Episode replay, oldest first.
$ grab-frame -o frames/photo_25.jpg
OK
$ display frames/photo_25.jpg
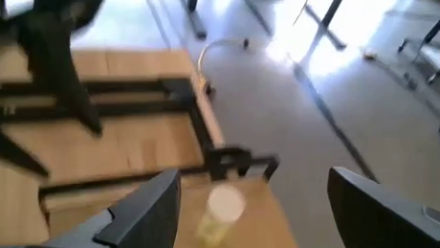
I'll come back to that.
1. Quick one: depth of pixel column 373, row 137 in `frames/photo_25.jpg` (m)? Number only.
2.092
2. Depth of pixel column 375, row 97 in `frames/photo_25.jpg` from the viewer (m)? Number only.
2.447
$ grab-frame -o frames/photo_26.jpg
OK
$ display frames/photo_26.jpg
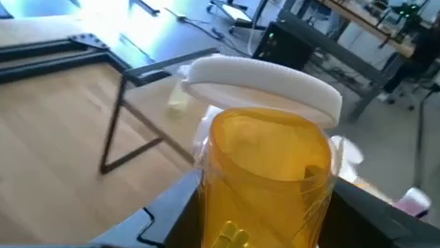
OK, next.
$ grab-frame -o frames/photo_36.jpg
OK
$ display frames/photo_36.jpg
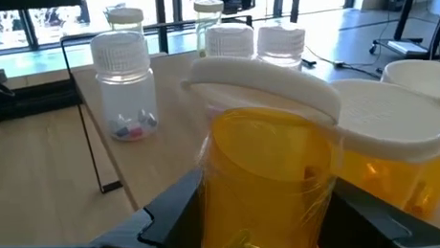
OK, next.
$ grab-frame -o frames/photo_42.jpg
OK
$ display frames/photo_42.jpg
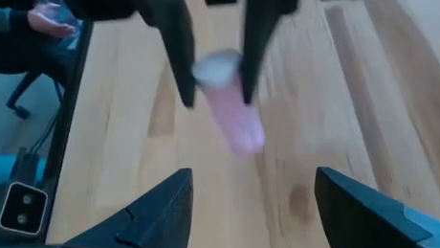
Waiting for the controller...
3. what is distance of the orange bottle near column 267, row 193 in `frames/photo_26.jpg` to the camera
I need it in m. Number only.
0.081
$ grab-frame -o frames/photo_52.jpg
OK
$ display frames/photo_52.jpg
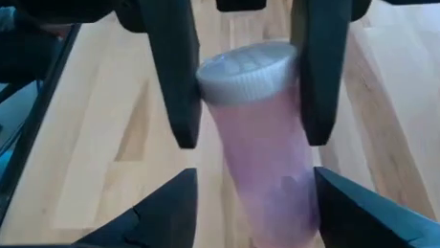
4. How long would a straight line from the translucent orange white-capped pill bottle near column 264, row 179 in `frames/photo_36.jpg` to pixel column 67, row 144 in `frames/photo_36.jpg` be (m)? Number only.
0.427
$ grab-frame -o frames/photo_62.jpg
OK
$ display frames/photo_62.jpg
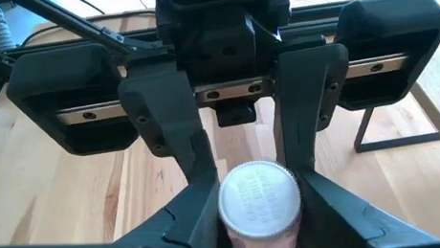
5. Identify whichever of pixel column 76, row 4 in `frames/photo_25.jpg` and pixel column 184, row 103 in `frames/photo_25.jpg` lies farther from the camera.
pixel column 184, row 103 in `frames/photo_25.jpg`
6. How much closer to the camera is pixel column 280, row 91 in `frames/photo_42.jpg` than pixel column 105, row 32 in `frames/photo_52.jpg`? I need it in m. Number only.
0.139
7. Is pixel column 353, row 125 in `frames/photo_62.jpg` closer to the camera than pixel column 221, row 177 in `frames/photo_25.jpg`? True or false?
False
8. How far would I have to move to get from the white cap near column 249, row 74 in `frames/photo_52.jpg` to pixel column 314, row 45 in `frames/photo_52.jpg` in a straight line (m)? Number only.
0.020
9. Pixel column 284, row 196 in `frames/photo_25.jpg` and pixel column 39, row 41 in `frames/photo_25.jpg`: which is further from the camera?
pixel column 284, row 196 in `frames/photo_25.jpg`
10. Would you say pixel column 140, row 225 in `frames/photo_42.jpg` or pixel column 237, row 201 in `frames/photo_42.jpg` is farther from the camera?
pixel column 237, row 201 in `frames/photo_42.jpg`
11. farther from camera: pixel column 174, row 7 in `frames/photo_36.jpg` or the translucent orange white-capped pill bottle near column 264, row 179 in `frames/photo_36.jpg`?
pixel column 174, row 7 in `frames/photo_36.jpg`
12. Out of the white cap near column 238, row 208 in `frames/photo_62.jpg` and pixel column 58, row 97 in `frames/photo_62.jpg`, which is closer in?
white cap near column 238, row 208 in `frames/photo_62.jpg`
